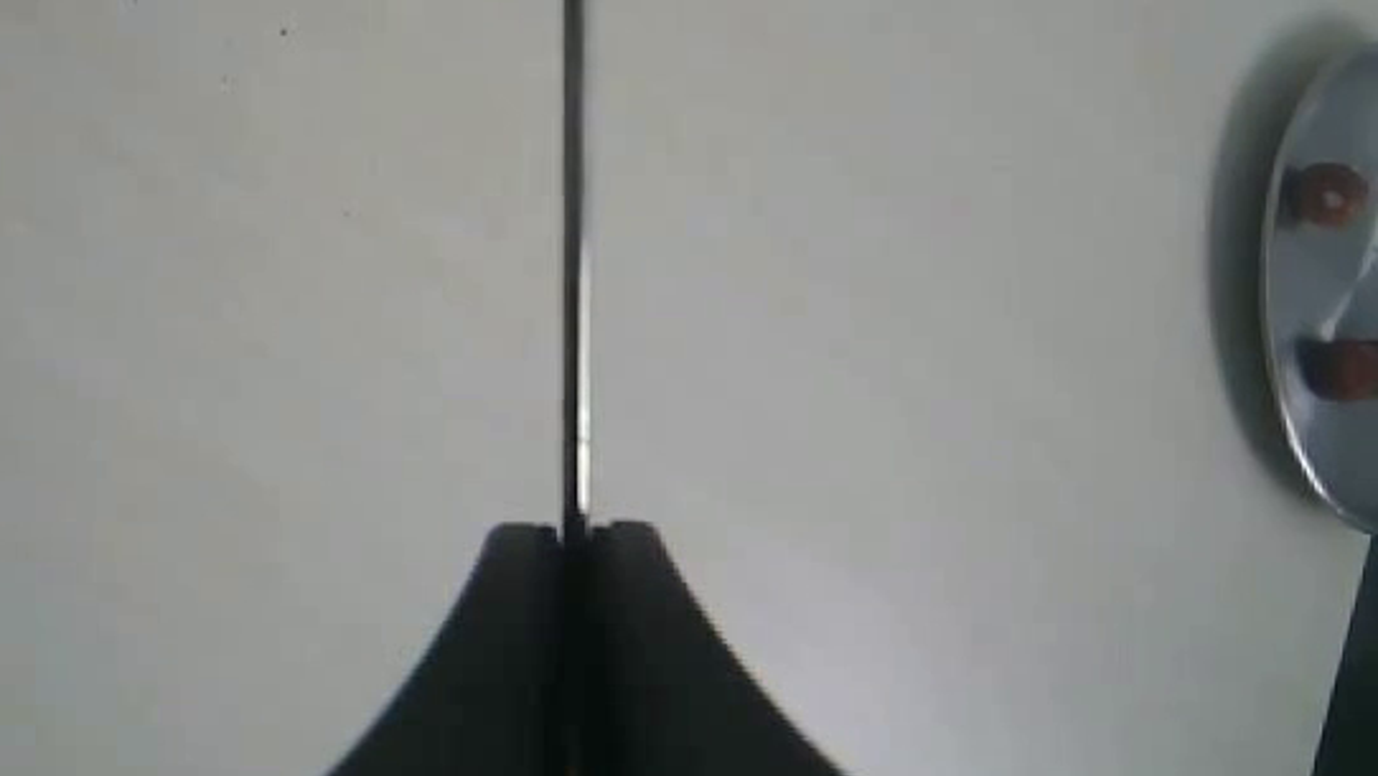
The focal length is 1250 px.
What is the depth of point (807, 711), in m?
0.36
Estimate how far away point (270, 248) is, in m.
0.27
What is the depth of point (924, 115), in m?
0.39
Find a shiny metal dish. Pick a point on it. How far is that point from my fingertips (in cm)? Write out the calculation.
Where the fingertips would meet: at (576, 623), depth: about 12.0 cm
Shiny metal dish: at (1318, 291), depth: about 49.9 cm
Ahead = object depth - fingertip depth = 49.9 - 12.0 = 37.9 cm
Right of the fingertips: about 29.7 cm
Down from the fingertips: about -2.6 cm
Distance = sqrt(ahead^2 + right^2 + down^2) = sqrt(37.9^2 + 29.7^2 + (-2.6)^2) = 48.2 cm
